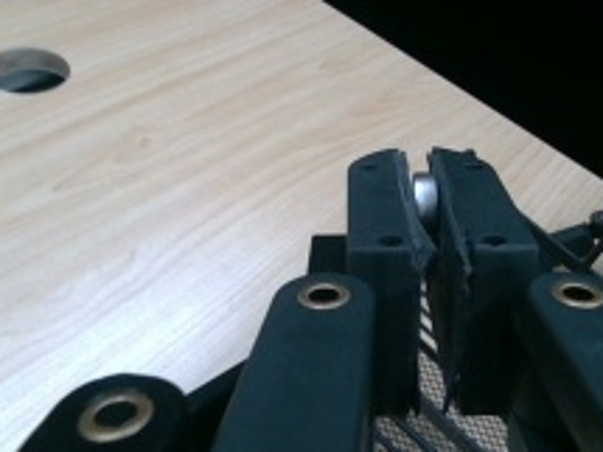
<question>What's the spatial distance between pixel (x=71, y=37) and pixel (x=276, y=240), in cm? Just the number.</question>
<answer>22</answer>
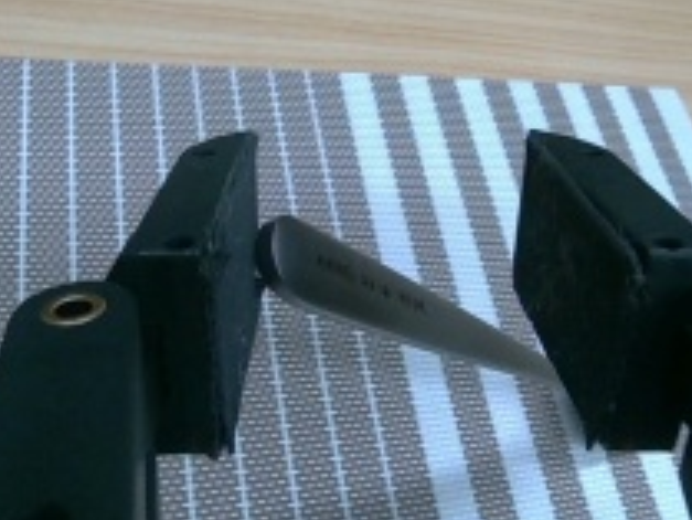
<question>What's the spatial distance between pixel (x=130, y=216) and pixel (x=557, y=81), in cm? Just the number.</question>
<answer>17</answer>
